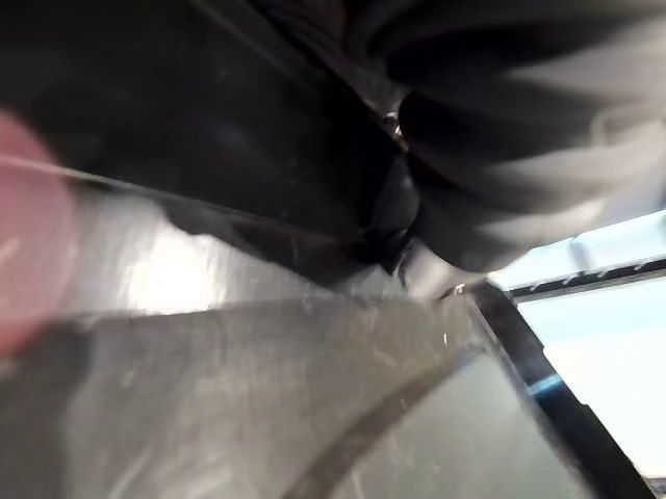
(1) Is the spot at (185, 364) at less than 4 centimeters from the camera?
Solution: Nope.
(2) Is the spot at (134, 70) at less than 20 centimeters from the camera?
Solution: Yep.
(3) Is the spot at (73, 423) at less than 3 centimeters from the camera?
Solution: Nope.
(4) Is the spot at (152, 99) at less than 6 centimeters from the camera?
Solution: Nope.
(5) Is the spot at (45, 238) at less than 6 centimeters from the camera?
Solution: Nope.
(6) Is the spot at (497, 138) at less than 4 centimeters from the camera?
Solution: Nope.
